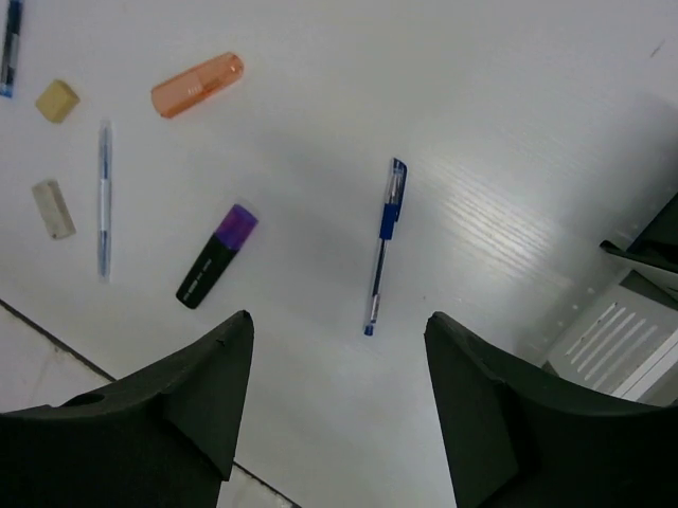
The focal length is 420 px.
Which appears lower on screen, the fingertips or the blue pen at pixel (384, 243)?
In the photo, the fingertips appear lower than the blue pen at pixel (384, 243).
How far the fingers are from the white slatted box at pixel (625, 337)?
The white slatted box at pixel (625, 337) is 0.188 m away.
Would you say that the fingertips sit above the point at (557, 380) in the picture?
Yes.
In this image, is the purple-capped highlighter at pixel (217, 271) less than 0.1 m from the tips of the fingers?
no
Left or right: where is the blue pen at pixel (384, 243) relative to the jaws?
Right, that's it.
